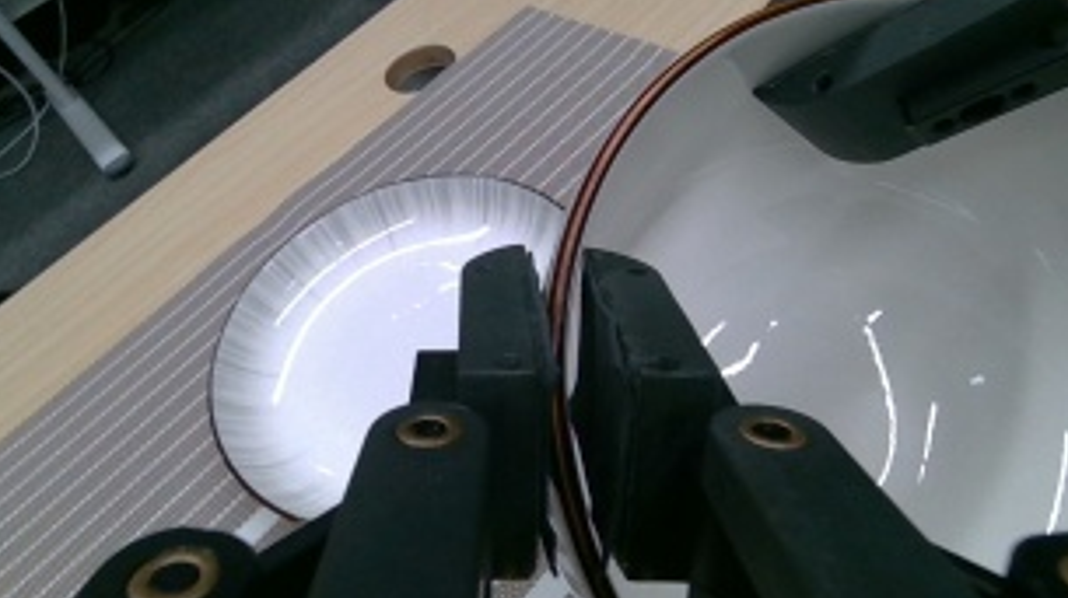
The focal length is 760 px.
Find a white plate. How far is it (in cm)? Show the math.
Location: (348, 302)
Edge pixels: (228, 464), (487, 179)
Span in the image = √((487 - 228)² + (464 - 179)²) = 385 px
Physical span ≈ 17.6 cm
Depth = focal length · physical span / span in the image = 760 · 17.6 / 385 = 34.7 cm
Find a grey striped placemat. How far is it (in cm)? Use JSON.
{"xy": [106, 473], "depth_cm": 36.4}
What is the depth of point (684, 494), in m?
0.069
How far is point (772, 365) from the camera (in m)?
0.150
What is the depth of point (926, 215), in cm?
13.7
